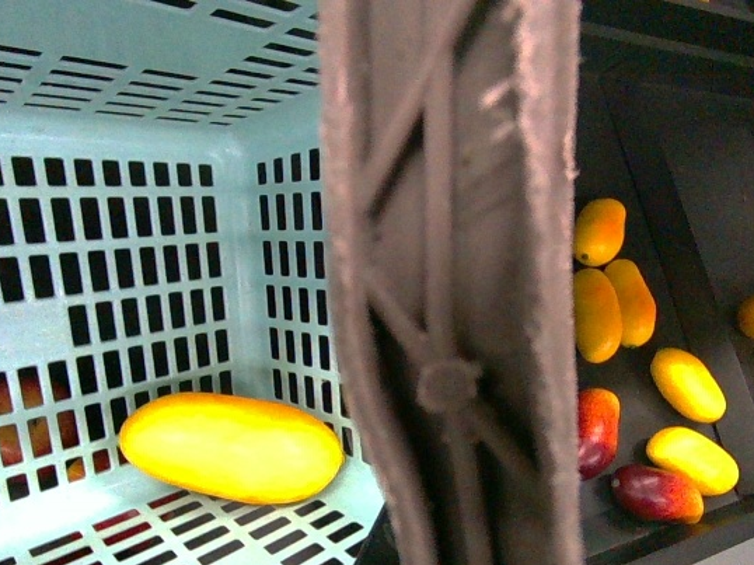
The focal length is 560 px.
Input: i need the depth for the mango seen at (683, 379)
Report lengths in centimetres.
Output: About 67.2 cm from the camera.
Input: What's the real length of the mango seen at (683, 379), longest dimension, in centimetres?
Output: Somewhere around 10.4 cm.
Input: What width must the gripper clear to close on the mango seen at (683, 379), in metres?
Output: About 0.061 m.
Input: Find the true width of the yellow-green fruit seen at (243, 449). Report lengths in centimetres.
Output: Best guess: 5.1 cm.
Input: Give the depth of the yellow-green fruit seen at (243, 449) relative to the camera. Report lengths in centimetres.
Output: Around 28.5 cm.
